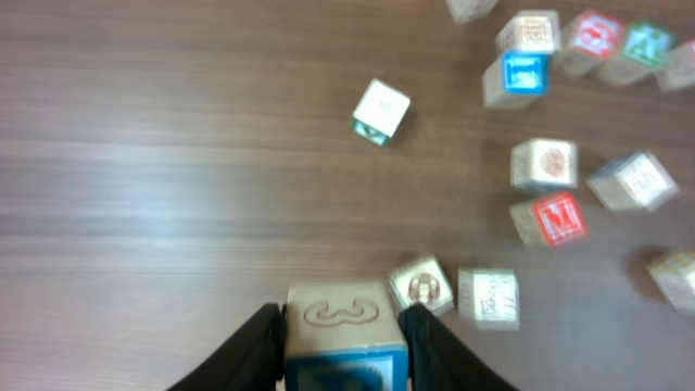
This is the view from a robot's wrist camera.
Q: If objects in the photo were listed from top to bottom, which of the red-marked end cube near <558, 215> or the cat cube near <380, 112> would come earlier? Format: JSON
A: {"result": "the cat cube"}
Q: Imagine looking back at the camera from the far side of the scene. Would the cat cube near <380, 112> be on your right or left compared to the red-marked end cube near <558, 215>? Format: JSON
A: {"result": "right"}
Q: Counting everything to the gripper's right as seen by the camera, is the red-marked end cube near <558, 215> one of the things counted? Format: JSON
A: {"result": "yes"}
